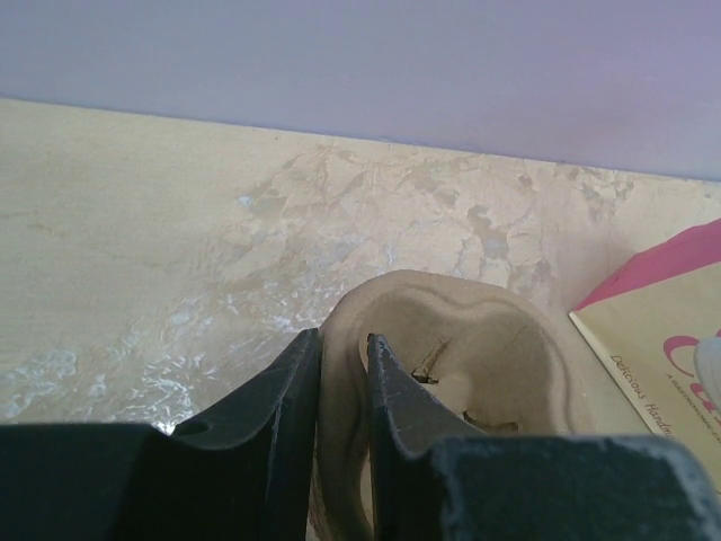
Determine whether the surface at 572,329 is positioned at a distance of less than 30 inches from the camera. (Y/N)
Y

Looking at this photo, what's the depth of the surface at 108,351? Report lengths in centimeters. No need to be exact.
25 centimeters

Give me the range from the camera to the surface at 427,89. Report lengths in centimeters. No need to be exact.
31 centimeters

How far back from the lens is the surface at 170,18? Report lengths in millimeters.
242 millimeters

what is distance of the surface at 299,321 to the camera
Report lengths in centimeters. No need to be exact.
29 centimeters

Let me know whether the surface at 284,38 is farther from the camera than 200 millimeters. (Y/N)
Y

